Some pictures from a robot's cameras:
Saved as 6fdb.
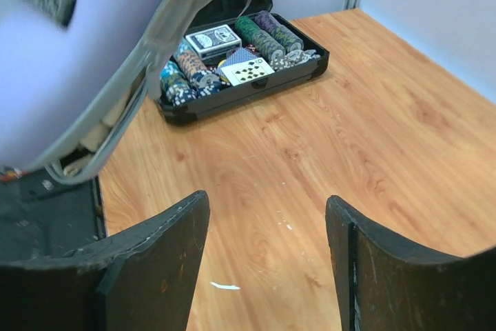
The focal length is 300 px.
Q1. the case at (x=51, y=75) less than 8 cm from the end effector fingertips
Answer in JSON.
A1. {"estimate": false}

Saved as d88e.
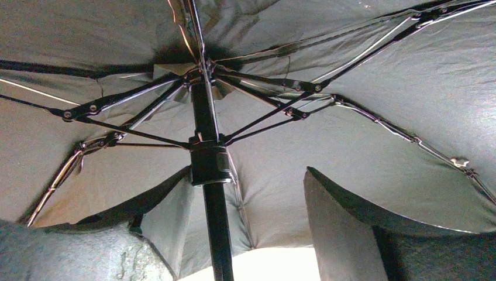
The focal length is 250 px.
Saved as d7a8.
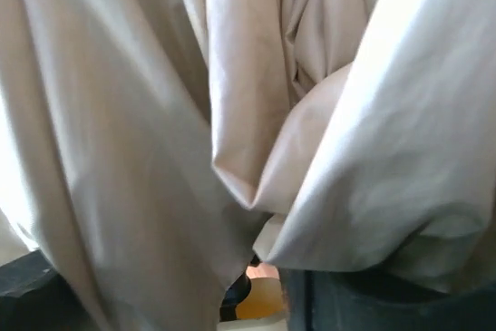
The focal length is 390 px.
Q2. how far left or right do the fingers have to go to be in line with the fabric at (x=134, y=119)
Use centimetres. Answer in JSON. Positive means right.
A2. {"right_cm": -1.1}

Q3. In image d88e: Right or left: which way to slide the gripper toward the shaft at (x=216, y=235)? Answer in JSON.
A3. {"estimate": "left"}

